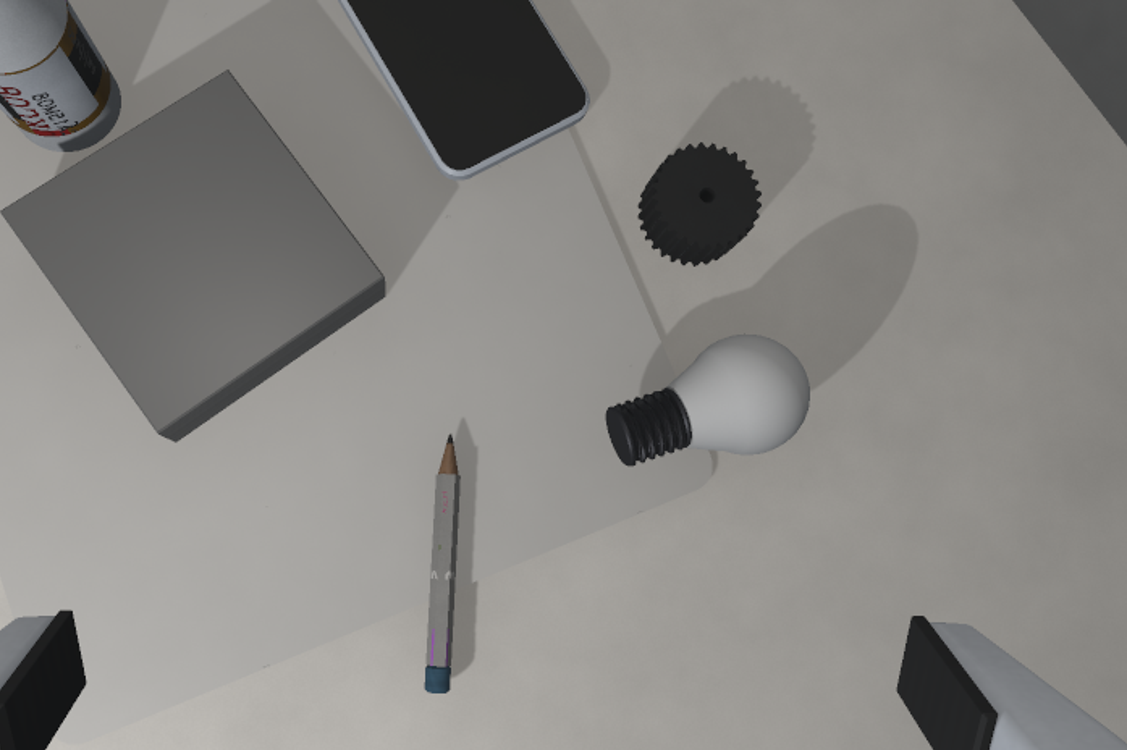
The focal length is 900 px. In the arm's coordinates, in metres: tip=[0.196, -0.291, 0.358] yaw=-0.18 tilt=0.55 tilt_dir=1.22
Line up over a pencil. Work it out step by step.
Pencil: at (443, 574)
Spot straight below the gripper: (419, 572)
Offset right in the image ≈ 0.009 m
Offset up in the image ≈ 0.000 m
Image right, in the arm's axes = (cos(yaw), sin(yaw)) = (cos(-0.18), sin(-0.18)) = (0.984, -0.179)
Image up, in the arm's axes = (-sin(yaw), cos(yaw)) = (0.179, 0.984)
Move = offset right * image right + offset up * image up = 0.009 * (0.984, -0.179) + 0.000 * (0.179, 0.984) = (0.009, -0.002) m
New position = tip + move = (0.196, -0.291) + (0.009, -0.002) = (0.205, -0.293) m
Distance to move = sqrt(0.009^2 + (-0.002)^2) = 0.009 m
Lined up already (within 0.02 m)? 0.009 < 0.02, so yes
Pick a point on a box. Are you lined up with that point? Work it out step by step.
Box: at (196, 256)
Spot straight below the gripper: (419, 572)
Offset right in the image ≈ -0.089 m
Offset up in the image ≈ 0.122 m
Image right, in the arm's axes = (cos(yaw), sin(yaw)) = (cos(-0.18), sin(-0.18)) = (0.984, -0.179)
Image up, in the arm's axes = (-sin(yaw), cos(yaw)) = (0.179, 0.984)
Move = offset right * image right + offset up * image up = -0.089 * (0.984, -0.179) + 0.122 * (0.179, 0.984) = (-0.066, 0.136) m
New position = tip + move = (0.196, -0.291) + (-0.066, 0.136) = (0.130, -0.155) m
Distance to move = sqrt((-0.066)^2 + 0.136^2) = 0.151 m
Lined up (within 0.02 m)? 0.151 >= 0.02, so no
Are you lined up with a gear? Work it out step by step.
Gear: at (699, 204)
Spot straight below the gripper: (419, 572)
Offset right in the image ≈ 0.115 m
Offset up in the image ≈ 0.153 m
Image right, in the arm's axes = (cos(yaw), sin(yaw)) = (cos(-0.18), sin(-0.18)) = (0.984, -0.179)
Image up, in the arm's axes = (-sin(yaw), cos(yaw)) = (0.179, 0.984)
Move = offset right * image right + offset up * image up = 0.115 * (0.984, -0.179) + 0.153 * (0.179, 0.984) = (0.141, 0.130) m
New position = tip + move = (0.196, -0.291) + (0.141, 0.130) = (0.337, -0.161) m
Distance to move = sqrt(0.141^2 + 0.130^2) = 0.192 m
Lined up (within 0.02 m)? 0.192 >= 0.02, so no
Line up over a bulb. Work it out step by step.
Bulb: at (718, 404)
Spot straight below the gripper: (419, 572)
Offset right in the image ≈ 0.112 m
Offset up in the image ≈ 0.064 m
Image right, in the arm's axes = (cos(yaw), sin(yaw)) = (cos(-0.18), sin(-0.18)) = (0.984, -0.179)
Image up, in the arm's axes = (-sin(yaw), cos(yaw)) = (0.179, 0.984)
Move = offset right * image right + offset up * image up = 0.112 * (0.984, -0.179) + 0.064 * (0.179, 0.984) = (0.122, 0.043) m
New position = tip + move = (0.196, -0.291) + (0.122, 0.043) = (0.318, -0.248) m
Distance to move = sqrt(0.122^2 + 0.043^2) = 0.129 m
Lined up already (within 0.02 m)? 0.129 >= 0.02, so no
